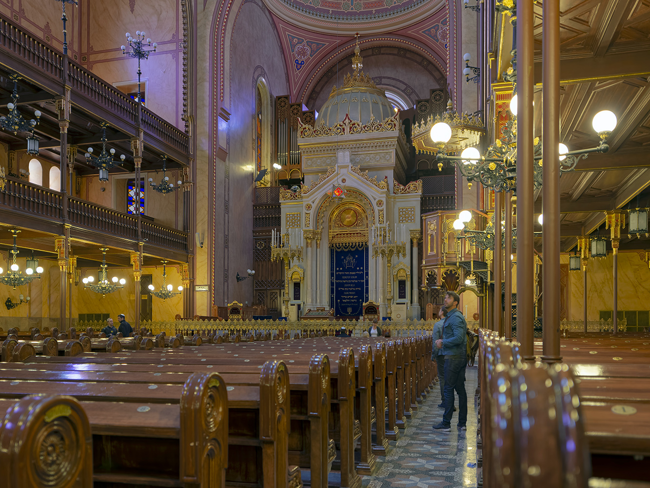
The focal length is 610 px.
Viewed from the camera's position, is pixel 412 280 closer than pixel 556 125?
No

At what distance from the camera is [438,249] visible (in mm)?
21431

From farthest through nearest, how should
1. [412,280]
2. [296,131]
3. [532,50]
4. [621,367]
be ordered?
[296,131], [412,280], [532,50], [621,367]

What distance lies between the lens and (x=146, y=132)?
20.7 meters

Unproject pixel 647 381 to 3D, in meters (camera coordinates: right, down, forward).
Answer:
(1.57, 0.67, 3.10)

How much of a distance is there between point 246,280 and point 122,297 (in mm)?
5612

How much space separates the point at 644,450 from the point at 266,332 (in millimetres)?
18846

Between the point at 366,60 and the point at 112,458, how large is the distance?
33.5 m

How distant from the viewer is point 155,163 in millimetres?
23733

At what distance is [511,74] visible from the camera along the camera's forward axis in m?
7.75

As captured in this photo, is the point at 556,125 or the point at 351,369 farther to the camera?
the point at 351,369

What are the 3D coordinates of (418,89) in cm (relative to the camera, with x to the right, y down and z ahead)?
(507, -848, 3382)

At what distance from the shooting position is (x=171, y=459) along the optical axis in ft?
9.57

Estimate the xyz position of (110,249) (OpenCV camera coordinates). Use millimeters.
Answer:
(-7258, 174, 20250)

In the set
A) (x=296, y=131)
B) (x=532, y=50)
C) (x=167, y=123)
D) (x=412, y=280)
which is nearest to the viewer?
(x=532, y=50)

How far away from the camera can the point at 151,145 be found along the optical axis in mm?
20988

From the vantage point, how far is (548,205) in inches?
156

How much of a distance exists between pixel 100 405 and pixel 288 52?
32.3 m

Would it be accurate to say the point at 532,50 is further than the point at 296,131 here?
No

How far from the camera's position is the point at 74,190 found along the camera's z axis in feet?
81.4

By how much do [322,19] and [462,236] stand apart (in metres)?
22.4

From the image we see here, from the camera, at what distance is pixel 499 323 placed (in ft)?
28.7

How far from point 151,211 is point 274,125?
940 centimetres
